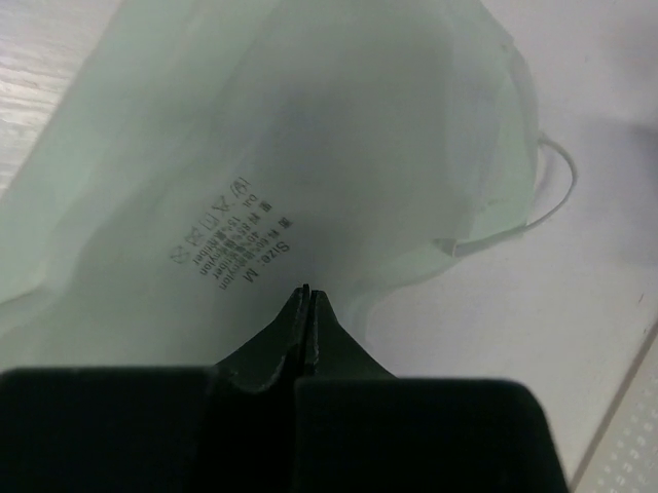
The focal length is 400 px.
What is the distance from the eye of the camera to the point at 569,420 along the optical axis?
296 mm

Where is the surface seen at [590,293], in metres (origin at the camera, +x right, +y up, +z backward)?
(0.173, -0.029, -0.262)

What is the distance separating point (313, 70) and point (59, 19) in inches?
3.08

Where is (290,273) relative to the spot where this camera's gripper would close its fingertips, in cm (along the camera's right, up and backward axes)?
(-0.9, 0.8, -1.1)

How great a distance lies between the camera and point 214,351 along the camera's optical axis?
157 millimetres

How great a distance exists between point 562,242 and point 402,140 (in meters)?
0.135

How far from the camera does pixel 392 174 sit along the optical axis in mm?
168

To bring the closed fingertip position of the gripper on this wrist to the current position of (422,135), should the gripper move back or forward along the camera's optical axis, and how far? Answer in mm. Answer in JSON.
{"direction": "forward", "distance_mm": 20}

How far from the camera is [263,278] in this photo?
0.512 feet

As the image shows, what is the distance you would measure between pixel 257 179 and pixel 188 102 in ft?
0.111

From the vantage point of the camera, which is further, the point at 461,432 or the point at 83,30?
the point at 83,30

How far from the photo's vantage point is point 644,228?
0.266 m

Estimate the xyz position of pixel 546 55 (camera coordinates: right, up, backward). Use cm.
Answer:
(10.5, 9.3, -19.1)

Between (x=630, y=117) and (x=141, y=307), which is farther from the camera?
(x=630, y=117)

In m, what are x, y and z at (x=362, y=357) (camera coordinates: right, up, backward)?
(0.007, -0.023, -0.086)

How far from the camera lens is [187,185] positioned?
0.136 metres

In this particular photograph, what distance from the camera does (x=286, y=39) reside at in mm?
140

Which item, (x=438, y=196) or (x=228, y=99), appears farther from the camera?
(x=438, y=196)

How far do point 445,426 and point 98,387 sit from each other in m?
0.028

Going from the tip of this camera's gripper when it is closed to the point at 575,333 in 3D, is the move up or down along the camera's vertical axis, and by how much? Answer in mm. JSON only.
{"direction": "down", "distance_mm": 39}

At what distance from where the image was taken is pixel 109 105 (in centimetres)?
12.5

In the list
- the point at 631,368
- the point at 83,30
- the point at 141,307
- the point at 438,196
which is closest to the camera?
the point at 83,30

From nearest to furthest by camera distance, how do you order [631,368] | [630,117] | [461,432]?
[461,432] < [630,117] < [631,368]

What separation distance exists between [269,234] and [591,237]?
20.7 centimetres

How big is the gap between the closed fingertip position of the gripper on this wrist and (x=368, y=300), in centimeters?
4.6

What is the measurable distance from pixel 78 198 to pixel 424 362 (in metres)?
0.176

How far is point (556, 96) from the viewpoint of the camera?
20.1cm
